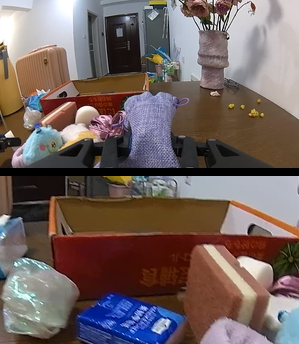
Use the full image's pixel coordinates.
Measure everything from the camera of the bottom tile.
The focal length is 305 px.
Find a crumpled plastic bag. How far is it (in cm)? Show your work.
Position in the image: (37, 302)
Edges: (2, 287), (70, 316)
Size in the image = √((70 − 2)² + (316 − 287)²) = 74 px
Real size ≈ 6.2 cm
Distance from the camera = focal length × real size ÷ size in the image = 305 × 6.2 ÷ 74 = 25.6 cm
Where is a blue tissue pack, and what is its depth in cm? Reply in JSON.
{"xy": [129, 330], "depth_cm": 22.9}
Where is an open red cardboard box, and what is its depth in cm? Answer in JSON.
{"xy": [156, 256], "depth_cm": 30.8}
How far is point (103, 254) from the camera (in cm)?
29.7
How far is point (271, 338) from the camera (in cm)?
20.4
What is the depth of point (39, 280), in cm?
24.0
